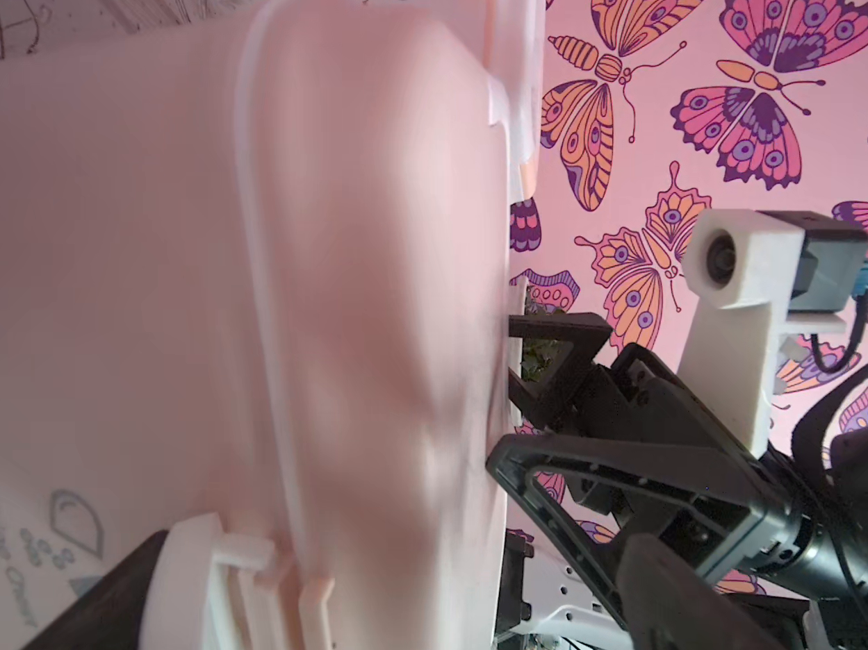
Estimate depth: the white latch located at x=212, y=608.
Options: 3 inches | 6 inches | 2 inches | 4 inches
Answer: 3 inches
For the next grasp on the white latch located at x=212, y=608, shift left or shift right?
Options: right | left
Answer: left
